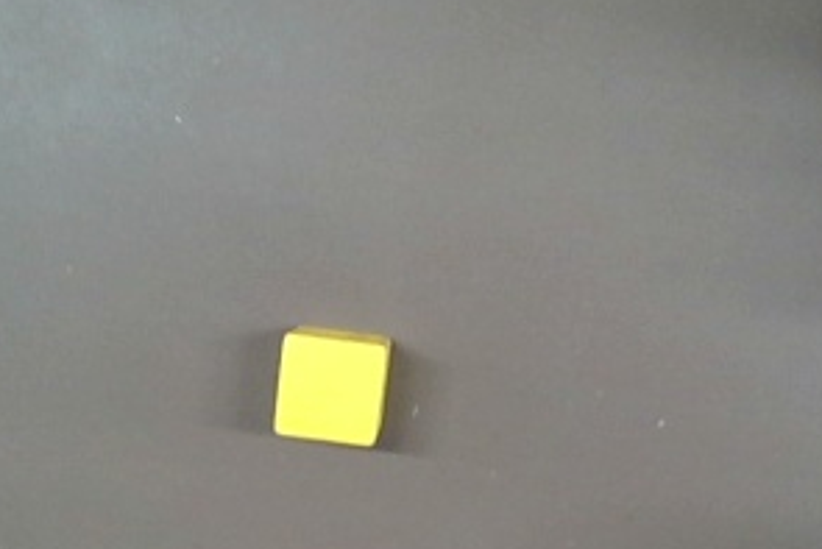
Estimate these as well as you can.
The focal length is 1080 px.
Ignore everything else; how wide is the yellow block?
=> 53 millimetres
So how far away from us is the yellow block in this picture?
=> 525 millimetres
